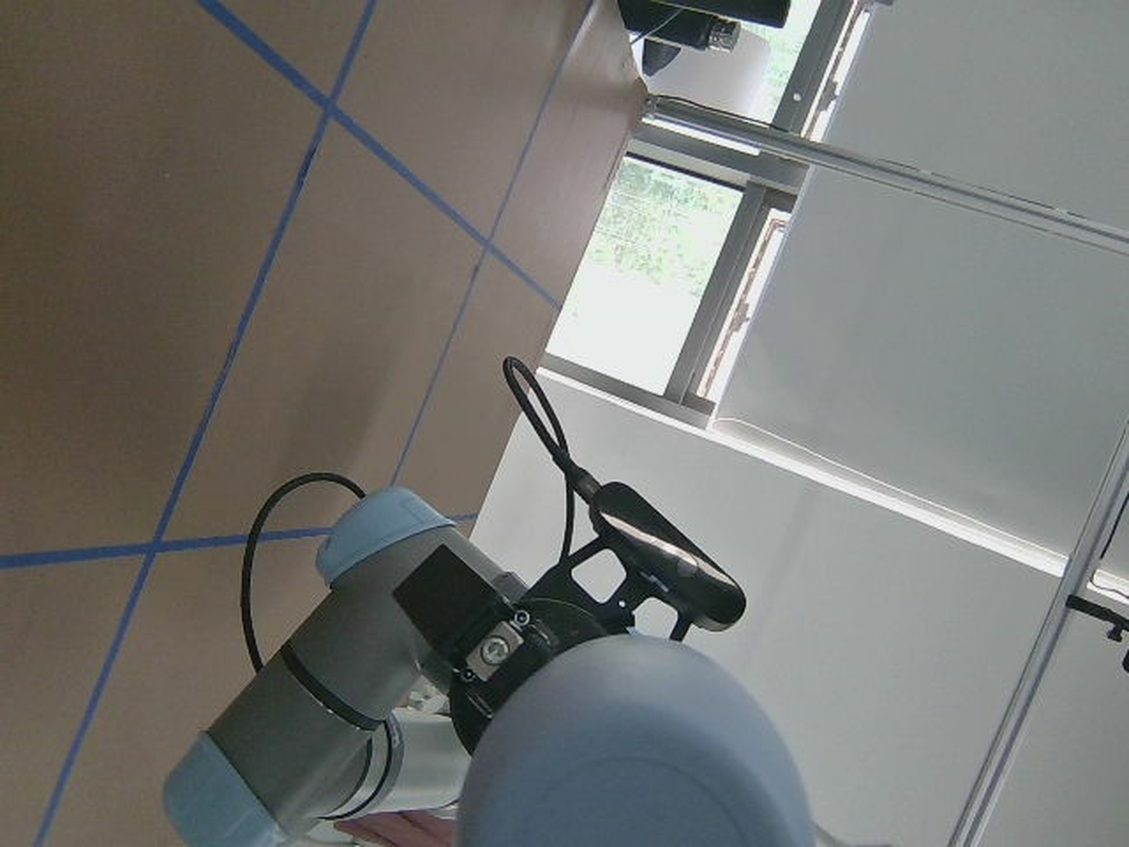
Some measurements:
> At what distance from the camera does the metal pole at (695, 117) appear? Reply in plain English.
143.9 centimetres or so.
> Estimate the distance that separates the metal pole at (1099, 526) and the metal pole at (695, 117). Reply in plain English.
Roughly 92.2 centimetres.
